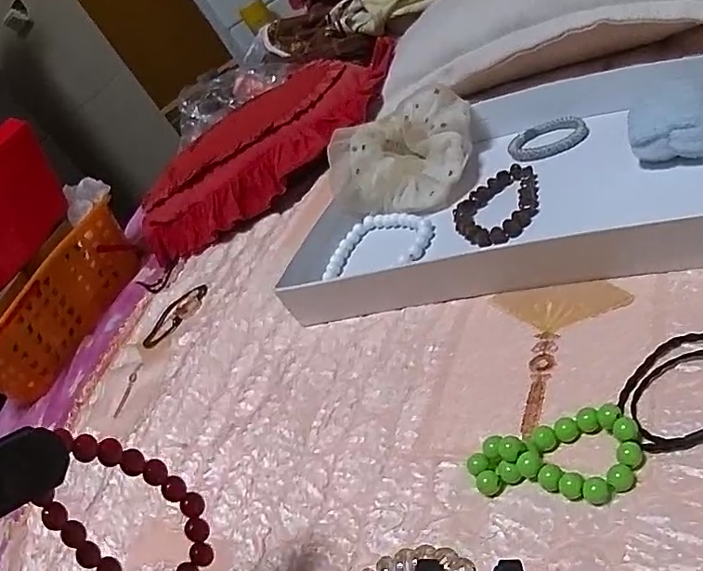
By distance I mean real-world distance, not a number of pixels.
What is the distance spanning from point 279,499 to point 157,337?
0.32 meters

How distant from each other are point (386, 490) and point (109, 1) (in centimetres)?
168.6

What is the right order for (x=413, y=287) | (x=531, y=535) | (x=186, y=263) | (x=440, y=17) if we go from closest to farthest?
(x=531, y=535)
(x=413, y=287)
(x=440, y=17)
(x=186, y=263)

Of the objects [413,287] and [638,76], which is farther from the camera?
[638,76]

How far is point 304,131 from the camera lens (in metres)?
0.57

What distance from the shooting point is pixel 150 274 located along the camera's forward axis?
0.75 m

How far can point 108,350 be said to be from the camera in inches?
23.81

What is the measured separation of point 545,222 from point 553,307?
0.241 feet

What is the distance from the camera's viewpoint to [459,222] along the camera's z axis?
357 mm

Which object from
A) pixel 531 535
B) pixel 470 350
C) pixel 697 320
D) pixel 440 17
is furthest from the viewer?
pixel 440 17

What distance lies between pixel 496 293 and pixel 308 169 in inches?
13.09

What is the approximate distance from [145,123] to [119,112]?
0.376ft

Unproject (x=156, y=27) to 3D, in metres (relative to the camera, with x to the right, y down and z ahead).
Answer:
(-0.565, -0.754, 1.450)

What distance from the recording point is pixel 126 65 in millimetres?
1567

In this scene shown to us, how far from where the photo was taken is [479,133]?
45.2 cm

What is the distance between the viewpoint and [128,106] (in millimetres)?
1694

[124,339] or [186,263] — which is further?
[186,263]

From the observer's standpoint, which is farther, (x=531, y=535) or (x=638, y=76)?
(x=638, y=76)

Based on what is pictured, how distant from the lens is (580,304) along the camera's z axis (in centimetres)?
25.2

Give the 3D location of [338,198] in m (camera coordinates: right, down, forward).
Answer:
(-0.011, -0.067, 0.434)

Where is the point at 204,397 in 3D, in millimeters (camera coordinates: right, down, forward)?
(-103, 73, 383)

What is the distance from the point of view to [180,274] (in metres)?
0.64
